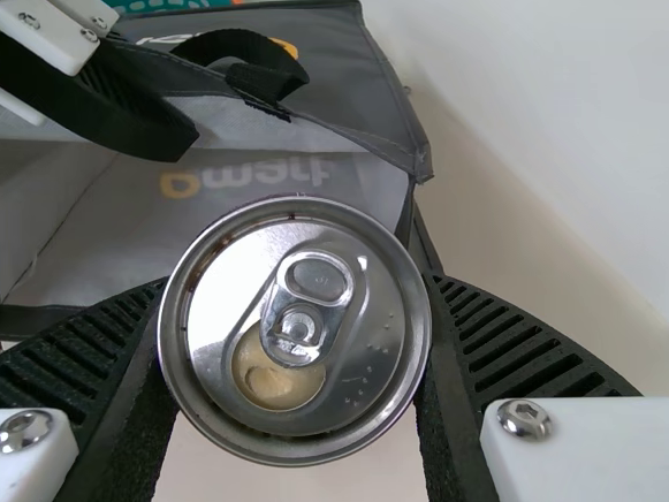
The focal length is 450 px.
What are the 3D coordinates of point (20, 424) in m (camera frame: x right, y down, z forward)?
(-0.045, 0.025, 0.063)

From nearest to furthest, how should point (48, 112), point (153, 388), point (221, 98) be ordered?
point (153, 388) → point (48, 112) → point (221, 98)

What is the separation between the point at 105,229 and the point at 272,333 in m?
0.321

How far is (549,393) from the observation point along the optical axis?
74 mm

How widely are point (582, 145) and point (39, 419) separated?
0.460m

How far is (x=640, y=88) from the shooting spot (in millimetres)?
343

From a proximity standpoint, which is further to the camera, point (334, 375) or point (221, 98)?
point (221, 98)

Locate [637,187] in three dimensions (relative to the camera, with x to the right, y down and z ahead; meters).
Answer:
(0.261, -0.055, 0.386)

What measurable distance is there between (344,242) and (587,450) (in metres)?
0.055

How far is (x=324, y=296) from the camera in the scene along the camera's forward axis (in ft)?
0.300

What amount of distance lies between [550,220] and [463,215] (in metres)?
0.093

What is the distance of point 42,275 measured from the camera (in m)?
0.288

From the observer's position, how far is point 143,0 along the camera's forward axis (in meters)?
0.721

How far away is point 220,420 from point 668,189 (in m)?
0.410

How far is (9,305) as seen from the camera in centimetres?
25.9

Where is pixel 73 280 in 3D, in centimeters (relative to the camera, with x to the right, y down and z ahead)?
(-17.3, 1.9, 29.7)

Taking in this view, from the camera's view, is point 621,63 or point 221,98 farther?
point 621,63

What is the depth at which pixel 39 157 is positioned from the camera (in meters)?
0.296

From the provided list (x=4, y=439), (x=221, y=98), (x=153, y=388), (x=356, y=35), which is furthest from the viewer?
(x=356, y=35)

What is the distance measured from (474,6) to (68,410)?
0.495m

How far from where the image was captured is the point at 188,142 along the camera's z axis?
23.8 cm

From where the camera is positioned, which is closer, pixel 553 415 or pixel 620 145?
pixel 553 415

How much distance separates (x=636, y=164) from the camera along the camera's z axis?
37.8 centimetres
